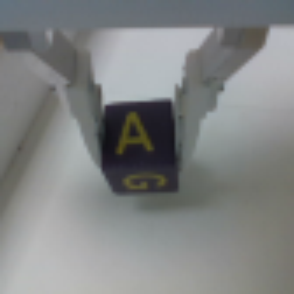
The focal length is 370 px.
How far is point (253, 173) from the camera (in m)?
0.213
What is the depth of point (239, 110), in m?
0.238
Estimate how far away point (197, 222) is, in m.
0.205
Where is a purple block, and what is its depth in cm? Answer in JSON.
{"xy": [145, 148], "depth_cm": 17.8}
